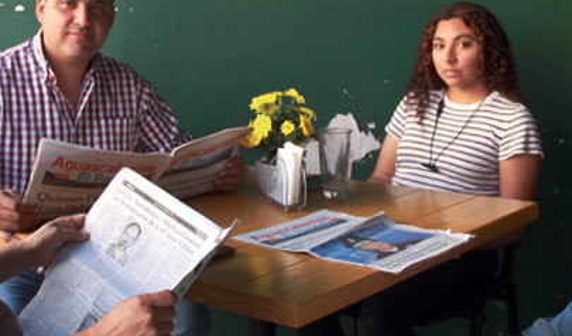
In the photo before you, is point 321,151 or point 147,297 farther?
point 321,151

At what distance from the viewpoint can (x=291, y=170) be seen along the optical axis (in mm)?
2065

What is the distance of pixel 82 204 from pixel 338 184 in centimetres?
66

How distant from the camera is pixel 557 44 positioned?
10.3 feet

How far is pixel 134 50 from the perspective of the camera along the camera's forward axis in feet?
9.52

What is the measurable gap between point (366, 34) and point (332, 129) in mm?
1013

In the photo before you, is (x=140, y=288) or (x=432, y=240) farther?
(x=432, y=240)

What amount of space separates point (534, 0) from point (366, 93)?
70 centimetres

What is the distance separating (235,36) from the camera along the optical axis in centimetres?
298

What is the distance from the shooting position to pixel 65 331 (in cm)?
139

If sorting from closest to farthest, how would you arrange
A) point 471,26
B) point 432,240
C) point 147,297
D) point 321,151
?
1. point 147,297
2. point 432,240
3. point 321,151
4. point 471,26

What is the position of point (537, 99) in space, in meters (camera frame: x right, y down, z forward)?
(0.93, -0.25, 3.18)

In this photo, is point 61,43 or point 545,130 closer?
point 61,43

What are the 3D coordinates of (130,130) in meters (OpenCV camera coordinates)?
(-0.47, -0.11, 2.59)

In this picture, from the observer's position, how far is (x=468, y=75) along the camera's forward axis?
109 inches

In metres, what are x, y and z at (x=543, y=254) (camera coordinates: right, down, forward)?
(0.97, 0.33, 3.27)

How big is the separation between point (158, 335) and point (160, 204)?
260 millimetres

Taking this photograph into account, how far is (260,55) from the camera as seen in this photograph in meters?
3.00

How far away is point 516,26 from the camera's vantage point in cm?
312

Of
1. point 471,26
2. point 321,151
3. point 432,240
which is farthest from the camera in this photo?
point 471,26

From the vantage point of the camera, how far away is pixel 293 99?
3.08 meters

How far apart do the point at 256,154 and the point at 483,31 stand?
0.90m

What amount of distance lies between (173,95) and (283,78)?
0.39 metres
